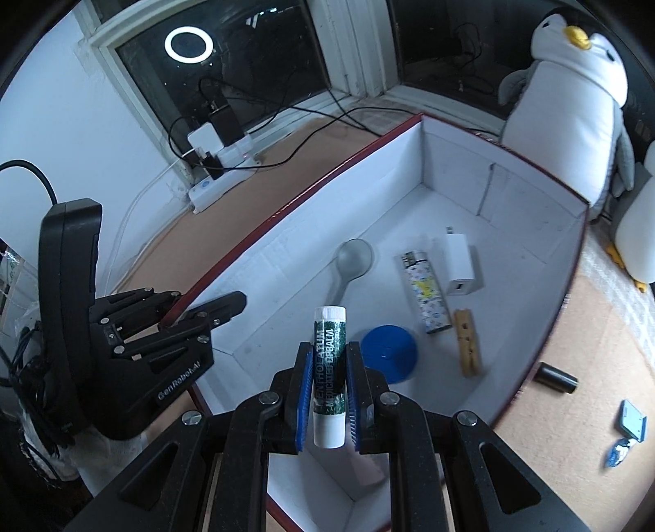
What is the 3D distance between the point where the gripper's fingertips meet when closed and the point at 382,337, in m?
0.09

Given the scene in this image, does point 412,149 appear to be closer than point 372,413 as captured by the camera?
No

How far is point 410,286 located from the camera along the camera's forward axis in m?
0.23

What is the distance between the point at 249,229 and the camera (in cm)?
31.6

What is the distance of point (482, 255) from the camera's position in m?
0.23

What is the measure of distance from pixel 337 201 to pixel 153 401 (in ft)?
0.64

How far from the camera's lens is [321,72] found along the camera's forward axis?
413 mm

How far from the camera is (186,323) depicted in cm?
13.9

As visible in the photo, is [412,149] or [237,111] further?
[237,111]

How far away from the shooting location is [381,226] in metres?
0.27

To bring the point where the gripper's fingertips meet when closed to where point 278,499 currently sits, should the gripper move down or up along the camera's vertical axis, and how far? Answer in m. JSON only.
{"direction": "down", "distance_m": 0.079}

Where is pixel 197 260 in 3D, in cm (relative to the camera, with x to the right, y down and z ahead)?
(-17.9, -3.2, 31.5)

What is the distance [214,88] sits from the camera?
11.06 inches

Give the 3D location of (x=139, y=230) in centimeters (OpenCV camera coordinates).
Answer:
(-32.8, -9.4, 34.3)

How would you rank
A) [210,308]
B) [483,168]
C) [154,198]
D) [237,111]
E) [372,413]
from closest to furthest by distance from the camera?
[372,413] < [210,308] < [483,168] < [154,198] < [237,111]

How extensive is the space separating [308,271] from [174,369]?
161 mm

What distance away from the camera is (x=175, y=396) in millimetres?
103

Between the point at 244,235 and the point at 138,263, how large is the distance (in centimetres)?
23.2

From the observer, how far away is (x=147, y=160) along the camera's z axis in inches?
11.20

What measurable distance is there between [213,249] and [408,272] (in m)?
0.25

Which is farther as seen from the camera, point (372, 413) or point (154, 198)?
point (154, 198)

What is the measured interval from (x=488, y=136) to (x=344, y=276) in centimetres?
36.9

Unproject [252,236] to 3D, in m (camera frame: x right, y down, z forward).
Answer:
(-0.054, -0.034, 0.172)

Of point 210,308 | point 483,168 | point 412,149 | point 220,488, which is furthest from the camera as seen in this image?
point 412,149

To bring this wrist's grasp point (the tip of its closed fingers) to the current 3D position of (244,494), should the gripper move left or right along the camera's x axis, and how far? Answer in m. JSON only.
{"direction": "left", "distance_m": 0.020}

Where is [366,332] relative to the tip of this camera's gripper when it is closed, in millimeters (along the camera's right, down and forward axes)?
(32, 6, 91)

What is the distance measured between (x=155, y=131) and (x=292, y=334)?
374mm
